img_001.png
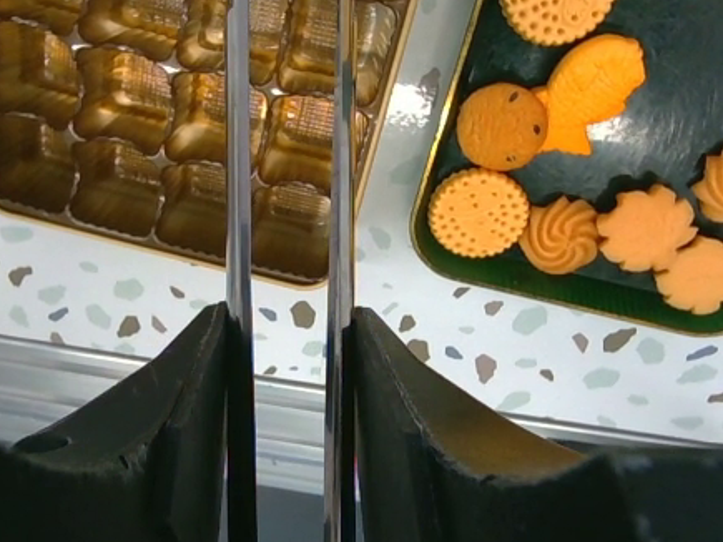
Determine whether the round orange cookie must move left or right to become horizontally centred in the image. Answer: left
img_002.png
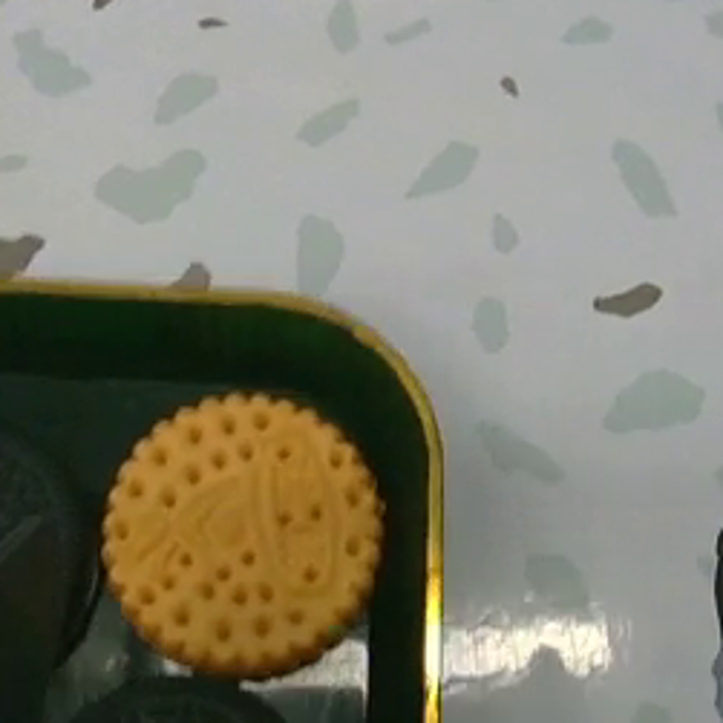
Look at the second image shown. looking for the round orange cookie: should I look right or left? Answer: left
